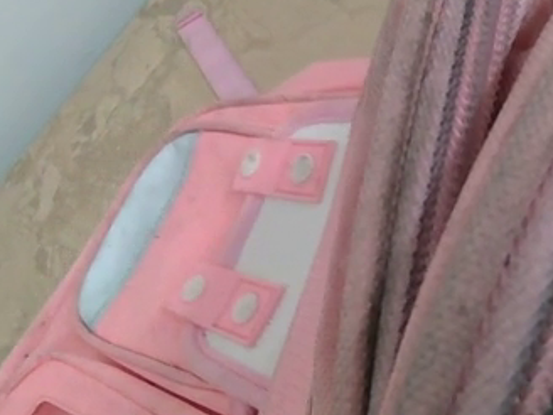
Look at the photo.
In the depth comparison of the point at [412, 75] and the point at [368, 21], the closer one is the point at [412, 75].
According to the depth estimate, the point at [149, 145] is 19 inches from the camera.
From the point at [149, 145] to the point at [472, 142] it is 17 inches.
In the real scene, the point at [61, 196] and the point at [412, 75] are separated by 18 inches, point to point.
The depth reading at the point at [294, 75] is 18 inches.
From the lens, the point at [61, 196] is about 20 inches away.
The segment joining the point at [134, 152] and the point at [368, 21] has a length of 8 inches.
